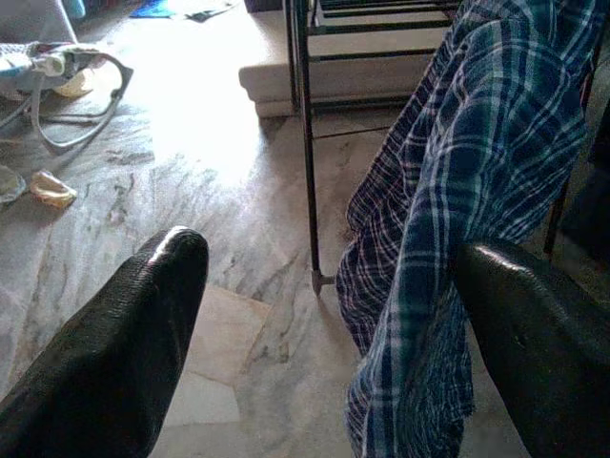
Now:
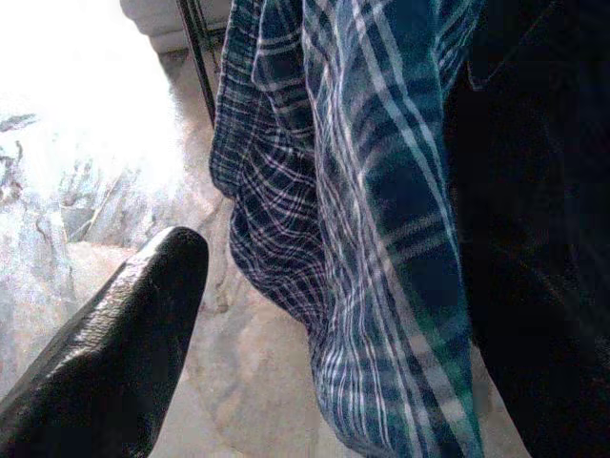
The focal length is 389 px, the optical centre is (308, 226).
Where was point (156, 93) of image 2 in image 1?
[253, 151]
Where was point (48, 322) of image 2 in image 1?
hidden
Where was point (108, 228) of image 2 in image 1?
hidden
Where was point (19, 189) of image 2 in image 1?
[124, 215]
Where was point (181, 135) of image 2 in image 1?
[269, 189]
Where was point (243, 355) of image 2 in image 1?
[296, 409]
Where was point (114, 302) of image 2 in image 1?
on the gripper
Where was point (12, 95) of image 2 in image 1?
[135, 136]
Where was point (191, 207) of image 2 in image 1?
[268, 256]
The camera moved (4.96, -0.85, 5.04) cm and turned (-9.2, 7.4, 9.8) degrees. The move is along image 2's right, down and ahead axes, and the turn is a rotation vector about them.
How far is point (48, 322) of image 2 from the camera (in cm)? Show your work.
Same point in image 1: hidden, so can't triangulate
Depth by eye ~ 77.1 cm
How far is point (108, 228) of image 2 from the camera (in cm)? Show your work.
Same point in image 1: hidden, so can't triangulate
Depth by eye ~ 88.9 cm
